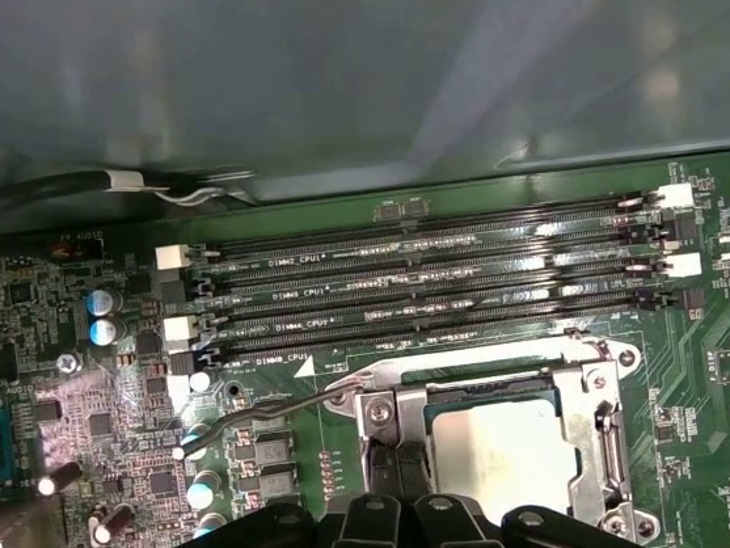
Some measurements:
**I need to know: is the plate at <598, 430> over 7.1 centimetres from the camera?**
Yes

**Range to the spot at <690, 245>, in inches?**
6.0 inches

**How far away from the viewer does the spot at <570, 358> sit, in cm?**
16.6 centimetres

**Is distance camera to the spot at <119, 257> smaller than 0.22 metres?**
Yes

